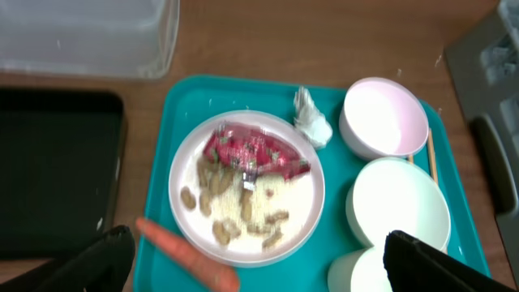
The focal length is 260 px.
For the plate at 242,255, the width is 18.5 cm.
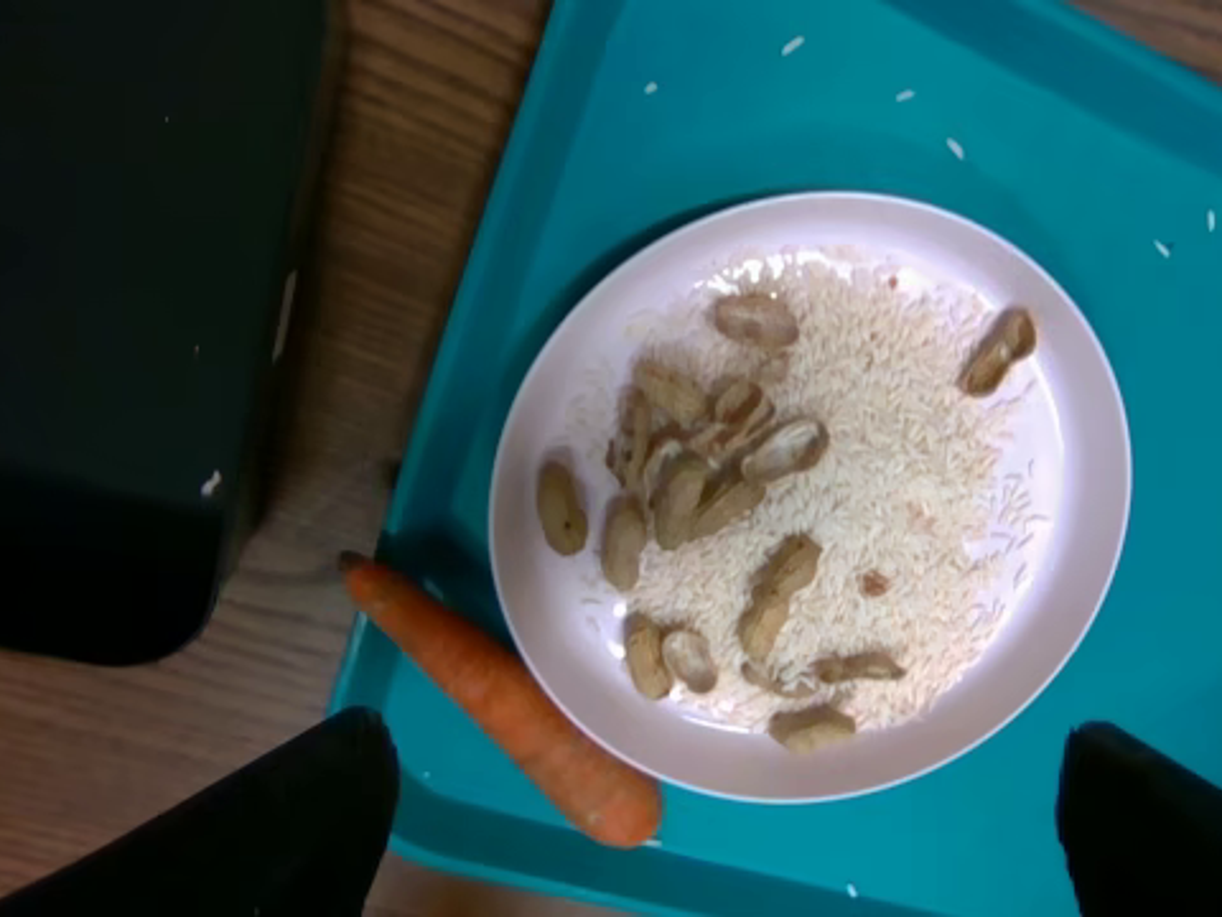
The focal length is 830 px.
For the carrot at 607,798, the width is 2.0 cm.
